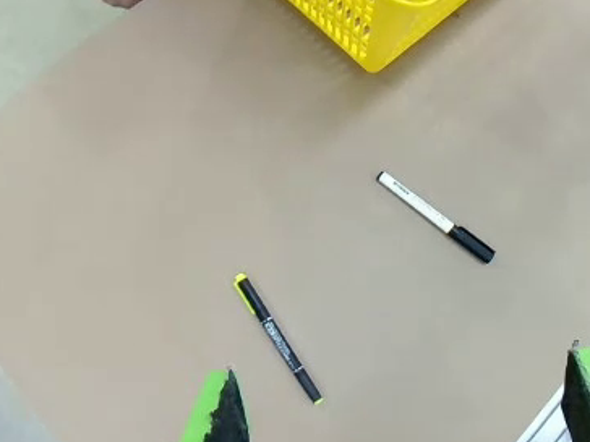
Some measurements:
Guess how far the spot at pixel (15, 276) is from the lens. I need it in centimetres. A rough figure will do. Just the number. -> 52
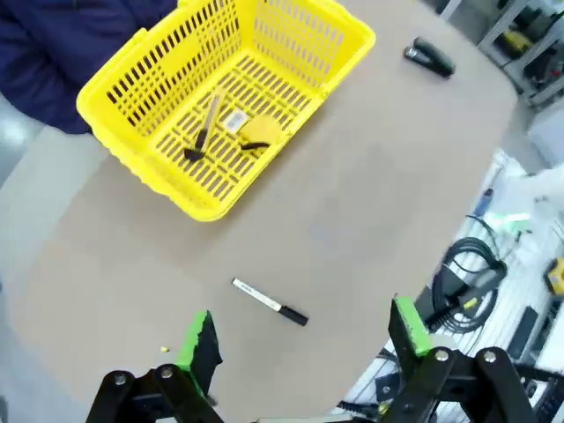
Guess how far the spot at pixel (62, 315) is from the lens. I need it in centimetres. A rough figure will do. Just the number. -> 47
